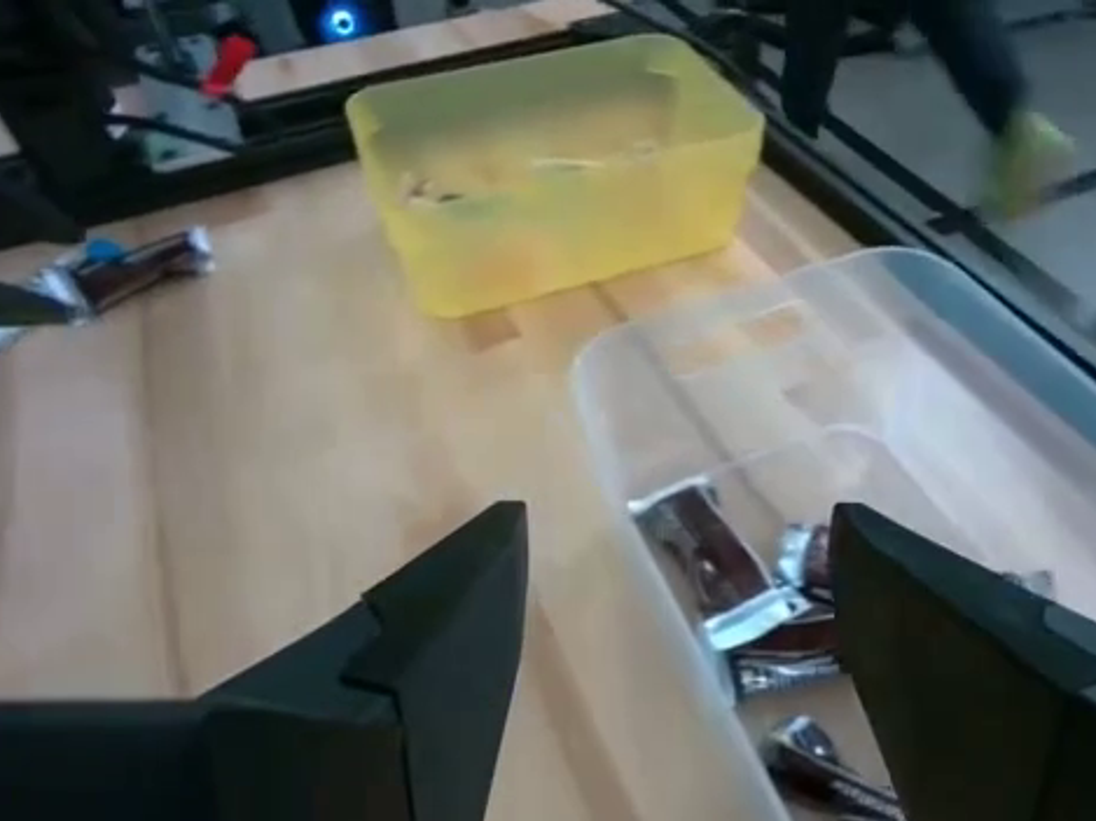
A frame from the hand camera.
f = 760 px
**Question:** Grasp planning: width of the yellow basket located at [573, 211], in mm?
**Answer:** around 180 mm

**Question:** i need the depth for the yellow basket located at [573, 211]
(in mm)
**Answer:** around 348 mm

